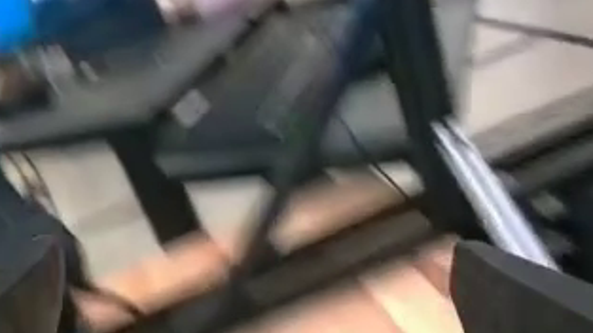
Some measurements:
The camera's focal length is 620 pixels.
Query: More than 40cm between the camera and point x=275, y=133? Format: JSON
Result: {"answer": true}
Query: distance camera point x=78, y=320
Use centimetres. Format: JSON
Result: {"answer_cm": 50}
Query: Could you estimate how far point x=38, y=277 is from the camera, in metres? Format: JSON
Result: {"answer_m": 0.09}
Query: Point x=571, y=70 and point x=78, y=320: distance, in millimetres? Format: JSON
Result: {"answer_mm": 2624}
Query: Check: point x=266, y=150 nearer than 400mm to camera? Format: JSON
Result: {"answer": false}
